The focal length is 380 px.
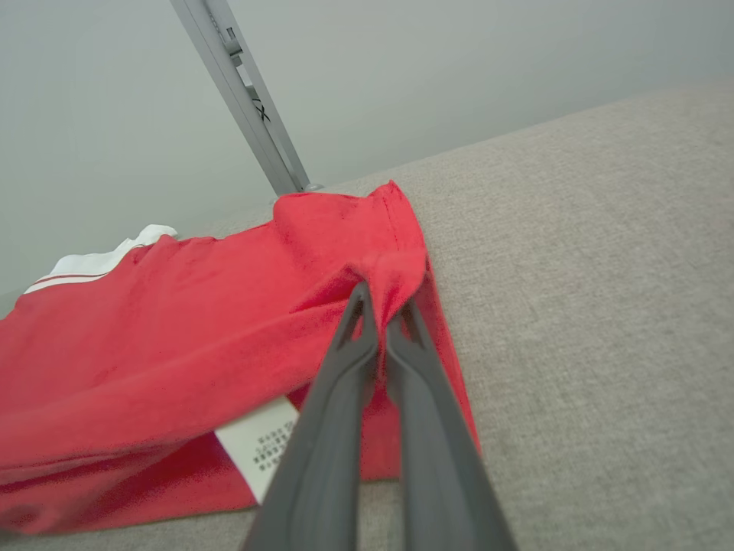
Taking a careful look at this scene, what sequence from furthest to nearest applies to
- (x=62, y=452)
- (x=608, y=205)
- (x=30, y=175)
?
(x=30, y=175), (x=608, y=205), (x=62, y=452)

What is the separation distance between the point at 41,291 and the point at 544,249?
0.42 meters

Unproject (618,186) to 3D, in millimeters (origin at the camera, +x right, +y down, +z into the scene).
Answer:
(149, -53, 213)

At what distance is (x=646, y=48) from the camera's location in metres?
0.52

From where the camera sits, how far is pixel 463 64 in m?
0.55

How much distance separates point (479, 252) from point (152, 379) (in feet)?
0.53

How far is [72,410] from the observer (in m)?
0.13

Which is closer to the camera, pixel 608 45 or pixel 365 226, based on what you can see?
pixel 365 226

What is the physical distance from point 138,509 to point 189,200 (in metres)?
0.63

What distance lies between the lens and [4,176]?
0.67 meters

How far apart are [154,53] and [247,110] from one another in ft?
0.47

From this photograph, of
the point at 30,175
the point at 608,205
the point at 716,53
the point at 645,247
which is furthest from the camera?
the point at 30,175

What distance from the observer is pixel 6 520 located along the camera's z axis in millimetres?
153

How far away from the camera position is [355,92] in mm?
582

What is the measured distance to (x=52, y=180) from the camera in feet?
2.21

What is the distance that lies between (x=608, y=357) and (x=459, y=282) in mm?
76

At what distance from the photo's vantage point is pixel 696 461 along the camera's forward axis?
0.354 ft

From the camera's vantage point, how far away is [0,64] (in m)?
0.55

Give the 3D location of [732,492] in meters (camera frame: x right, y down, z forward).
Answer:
(0.106, 0.063, 0.100)

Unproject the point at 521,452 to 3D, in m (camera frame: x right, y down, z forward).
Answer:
(0.053, 0.061, 0.126)

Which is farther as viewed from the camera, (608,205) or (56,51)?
(56,51)

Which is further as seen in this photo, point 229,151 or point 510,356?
point 229,151

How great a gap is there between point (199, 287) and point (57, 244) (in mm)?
723
